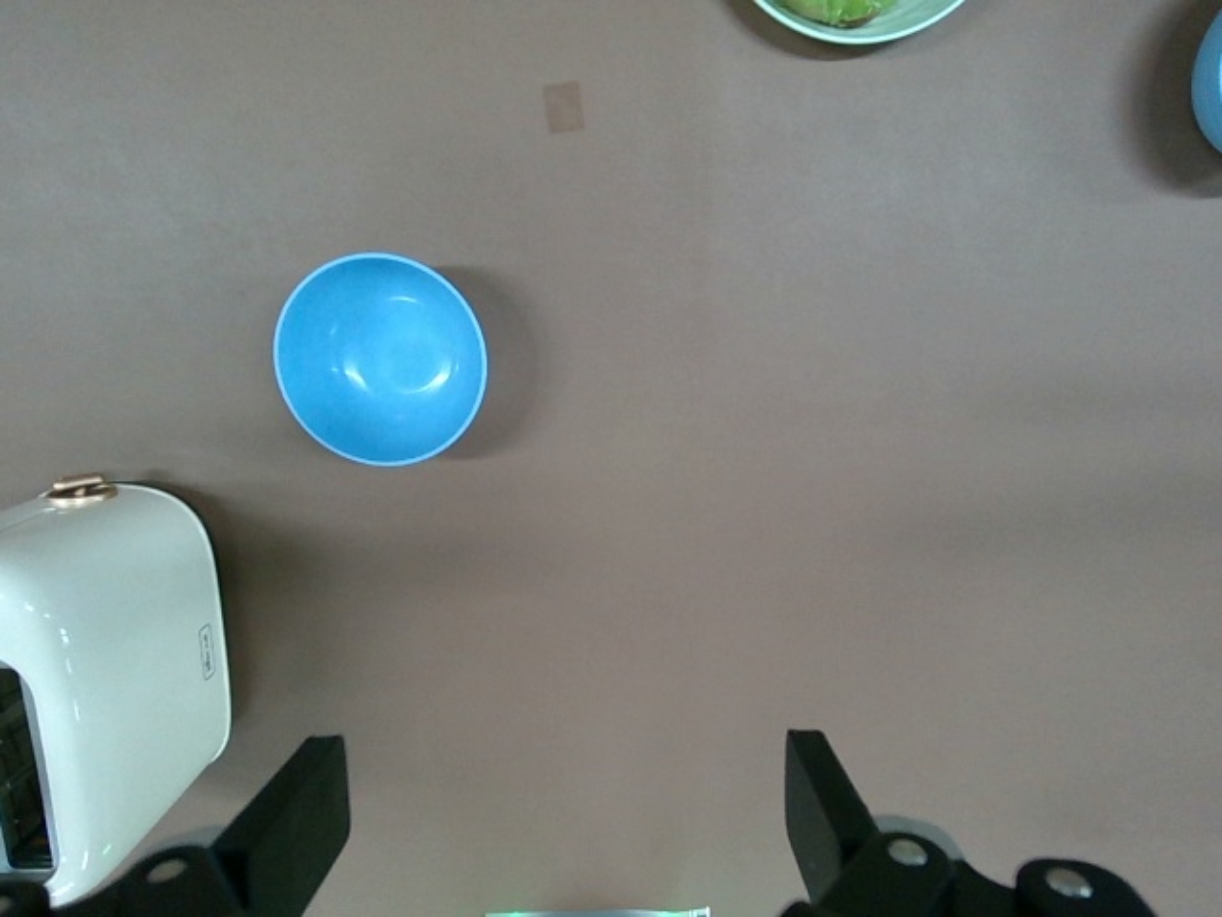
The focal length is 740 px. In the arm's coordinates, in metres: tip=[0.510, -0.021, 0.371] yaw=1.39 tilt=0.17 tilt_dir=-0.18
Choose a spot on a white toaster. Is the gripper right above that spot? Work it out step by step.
White toaster: at (111, 635)
Where the gripper would land: (601, 417)
Gap right in the picture ≈ -0.292 m
Gap up in the picture ≈ -0.101 m
Picture right, in the arm's axes = (cos(yaw), sin(yaw)) = (cos(1.39), sin(1.39)) = (0.180, 0.984)
Picture up, in the arm's axes = (-sin(yaw), cos(yaw)) = (-0.984, 0.180)
Move = gap right × picture right + gap up × picture up = -0.292 × (0.180, 0.984) + (-0.101) × (-0.984, 0.180) = (0.047, -0.306) m
Goal = tip + move = (0.510, -0.021) + (0.047, -0.306) = (0.557, -0.327) m
Distance to move = √(0.047² + (-0.306)²) = 0.310 m
Lined up (within 0.02 m)? 0.310 ≥ 0.02, so no
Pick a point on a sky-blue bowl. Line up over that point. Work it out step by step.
Sky-blue bowl: at (379, 352)
Where the gripper would land: (601, 417)
Gap right in the picture ≈ -0.153 m
Gap up in the picture ≈ 0.051 m
Picture right, in the arm's axes = (cos(yaw), sin(yaw)) = (cos(1.39), sin(1.39)) = (0.180, 0.984)
Picture up, in the arm's axes = (-sin(yaw), cos(yaw)) = (-0.984, 0.180)
Move = gap right × picture right + gap up × picture up = -0.153 × (0.180, 0.984) + 0.051 × (-0.984, 0.180) = (-0.078, -0.141) m
Goal = tip + move = (0.510, -0.021) + (-0.078, -0.141) = (0.432, -0.162) m
Distance to move = √((-0.078)² + (-0.141)²) = 0.161 m
Already lined up (within 0.02 m)? 0.161 ≥ 0.02, so no
